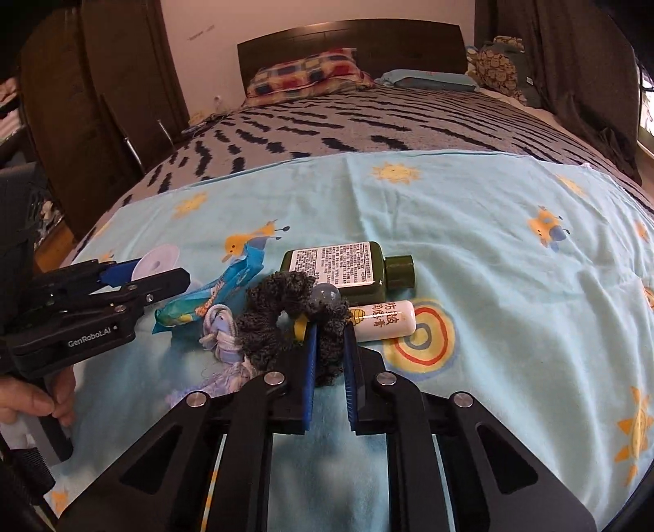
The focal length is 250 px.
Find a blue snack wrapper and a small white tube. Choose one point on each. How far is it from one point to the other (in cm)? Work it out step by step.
Blue snack wrapper: pixel (217, 295), depth ~ 14.5 cm
Small white tube: pixel (384, 321), depth ~ 12.7 cm
Gap in the image plane ~ 9.8 cm
Depth gap = 14.5 - 12.7 = 1.8 cm
Distance = sqrt(gap in the image plane**2 + depth gap**2) = sqrt(9.8**2 + 1.8**2) = 10.0 cm
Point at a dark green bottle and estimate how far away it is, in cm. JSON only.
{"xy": [348, 274], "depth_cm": 14.2}
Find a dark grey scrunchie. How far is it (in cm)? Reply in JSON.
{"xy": [286, 323], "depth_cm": 13.9}
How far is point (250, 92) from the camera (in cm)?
107.5
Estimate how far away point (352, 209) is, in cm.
22.7
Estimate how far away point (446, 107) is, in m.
0.609
